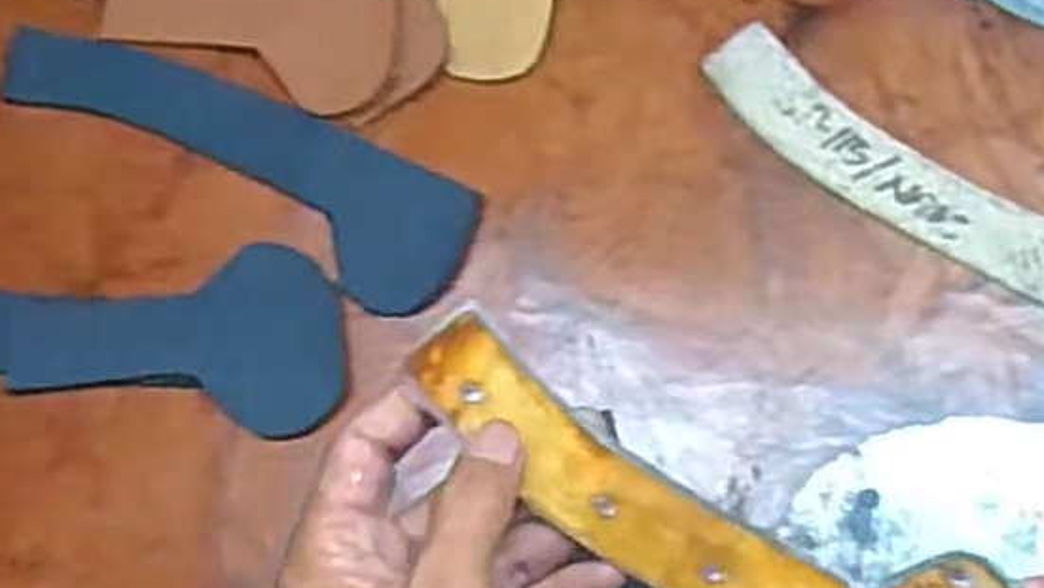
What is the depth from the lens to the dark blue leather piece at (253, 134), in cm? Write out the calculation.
Opposite edges: (6, 50), (458, 270)
True size across the line of sight: about 19.6 cm
Size in the image = sqrt((458 - 6)^2 + (270 - 50)^2) = 503 px
Focal length: about 1310 px
Depth = focal length * true size / size in the image = 1310 * 19.6 / 503 = 51.0 cm
